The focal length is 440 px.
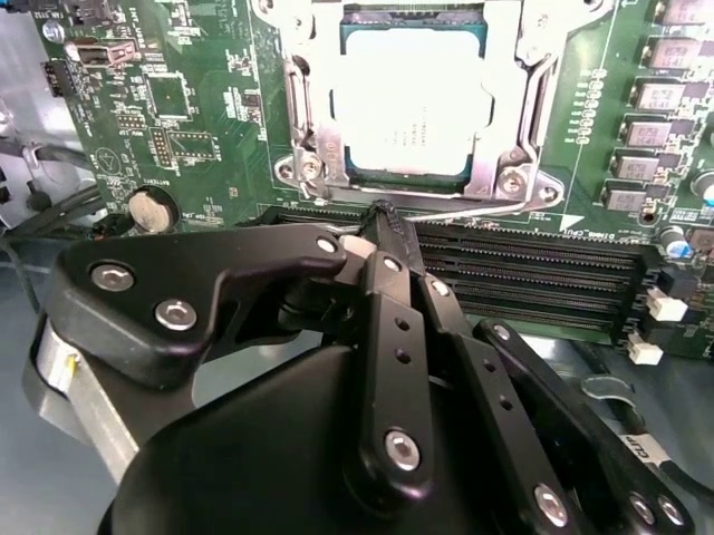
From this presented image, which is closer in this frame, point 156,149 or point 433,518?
point 433,518

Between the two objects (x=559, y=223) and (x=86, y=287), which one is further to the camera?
(x=559, y=223)

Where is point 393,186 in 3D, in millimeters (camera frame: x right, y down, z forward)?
(13, -27, 156)

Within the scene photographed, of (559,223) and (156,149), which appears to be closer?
(559,223)

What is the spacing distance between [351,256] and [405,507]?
0.075 m

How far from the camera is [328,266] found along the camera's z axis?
0.364 ft

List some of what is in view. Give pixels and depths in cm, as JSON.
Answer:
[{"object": "shiny cpu", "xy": [406, 106], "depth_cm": 13.8}]

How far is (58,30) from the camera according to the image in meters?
0.163

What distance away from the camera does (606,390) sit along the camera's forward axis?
0.159m

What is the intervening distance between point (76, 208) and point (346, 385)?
0.683 feet

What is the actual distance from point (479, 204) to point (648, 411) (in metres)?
0.094

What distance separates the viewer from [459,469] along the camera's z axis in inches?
2.94

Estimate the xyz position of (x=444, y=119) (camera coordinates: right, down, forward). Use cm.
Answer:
(2.8, -4.5, 13.7)

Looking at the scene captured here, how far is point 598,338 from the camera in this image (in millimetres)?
174

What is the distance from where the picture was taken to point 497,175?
14.5 cm

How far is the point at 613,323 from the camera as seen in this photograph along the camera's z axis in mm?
163

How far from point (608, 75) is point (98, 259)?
13.7cm

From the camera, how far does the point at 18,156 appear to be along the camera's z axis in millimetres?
219
